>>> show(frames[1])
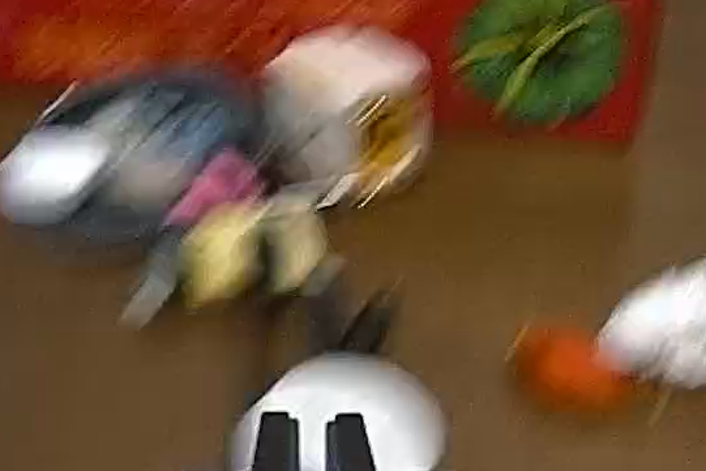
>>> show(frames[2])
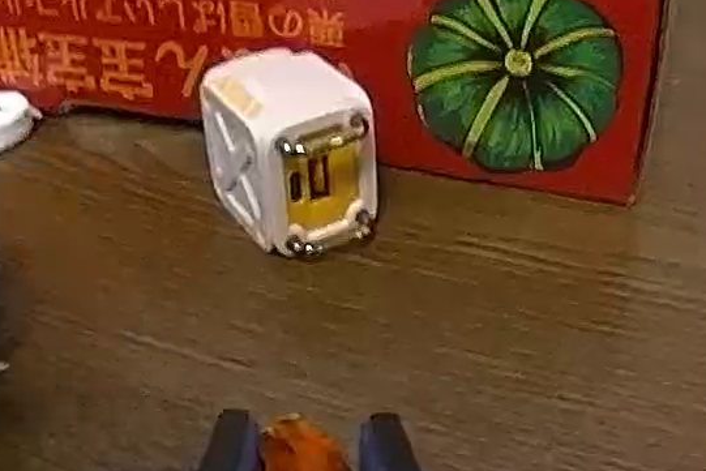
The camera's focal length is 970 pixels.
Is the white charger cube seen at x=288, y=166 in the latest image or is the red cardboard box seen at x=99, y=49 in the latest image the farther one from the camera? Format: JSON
{"answer": "red cardboard box"}
